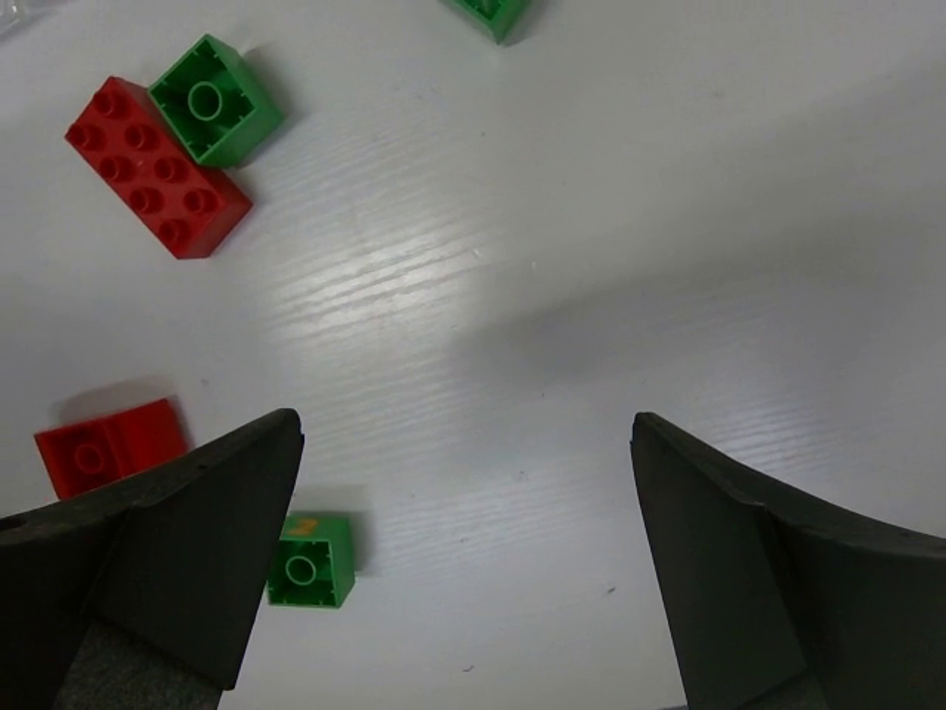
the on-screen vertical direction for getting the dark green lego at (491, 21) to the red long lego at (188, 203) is down
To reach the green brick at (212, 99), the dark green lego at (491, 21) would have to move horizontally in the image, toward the left.
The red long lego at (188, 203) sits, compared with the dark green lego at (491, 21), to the left in the photo.
